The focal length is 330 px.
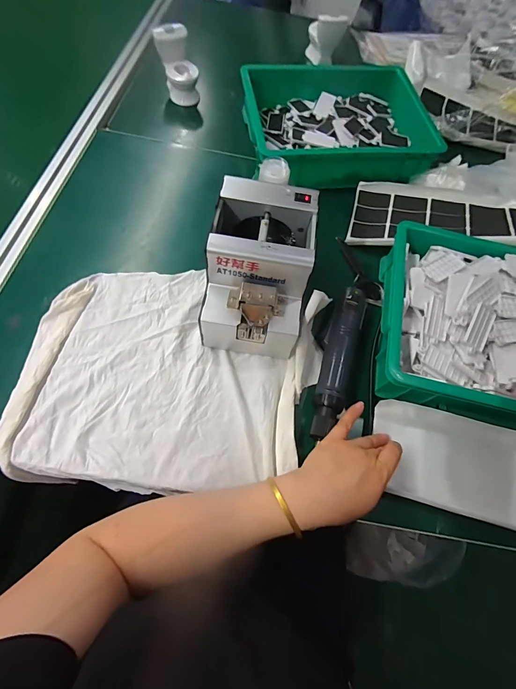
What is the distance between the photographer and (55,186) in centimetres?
55.8

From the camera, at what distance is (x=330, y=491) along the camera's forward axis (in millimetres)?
320

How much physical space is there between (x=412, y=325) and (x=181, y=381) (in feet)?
1.075

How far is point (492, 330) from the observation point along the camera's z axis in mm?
427

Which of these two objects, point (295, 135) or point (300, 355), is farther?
point (295, 135)

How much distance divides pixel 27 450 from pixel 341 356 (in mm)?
406

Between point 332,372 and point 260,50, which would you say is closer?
point 332,372

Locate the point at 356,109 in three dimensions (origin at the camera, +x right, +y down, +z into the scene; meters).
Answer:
(0.200, -0.475, 0.661)

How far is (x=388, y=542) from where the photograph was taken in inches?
30.91

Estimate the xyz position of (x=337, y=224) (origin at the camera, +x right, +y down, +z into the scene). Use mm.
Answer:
(140, -212, 574)

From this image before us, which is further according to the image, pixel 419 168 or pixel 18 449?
pixel 419 168

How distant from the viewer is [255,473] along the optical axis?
1.291 feet

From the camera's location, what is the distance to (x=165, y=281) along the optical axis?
501 millimetres

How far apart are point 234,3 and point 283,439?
1.216m

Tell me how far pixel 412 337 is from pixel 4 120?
74.72 inches

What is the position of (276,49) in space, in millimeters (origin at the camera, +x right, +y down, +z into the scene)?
(59, -941, 1041)

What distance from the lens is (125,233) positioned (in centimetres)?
92.3

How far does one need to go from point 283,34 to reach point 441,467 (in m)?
1.283

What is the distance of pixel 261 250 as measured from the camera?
1.212 feet

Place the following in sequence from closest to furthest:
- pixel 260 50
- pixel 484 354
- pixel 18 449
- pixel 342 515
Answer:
pixel 342 515 < pixel 18 449 < pixel 484 354 < pixel 260 50

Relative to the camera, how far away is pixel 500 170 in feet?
1.882

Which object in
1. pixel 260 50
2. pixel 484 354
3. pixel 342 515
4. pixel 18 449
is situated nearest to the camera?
pixel 342 515

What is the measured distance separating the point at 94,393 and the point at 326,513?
12.42 inches
